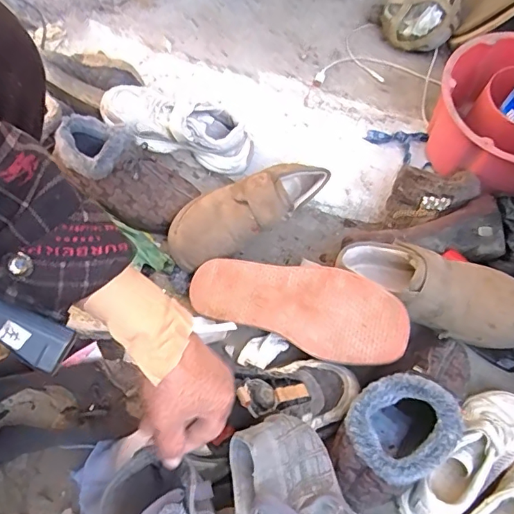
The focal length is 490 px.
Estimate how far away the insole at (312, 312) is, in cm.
59.5
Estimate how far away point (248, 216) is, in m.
0.646
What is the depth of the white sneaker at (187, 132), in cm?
75.2
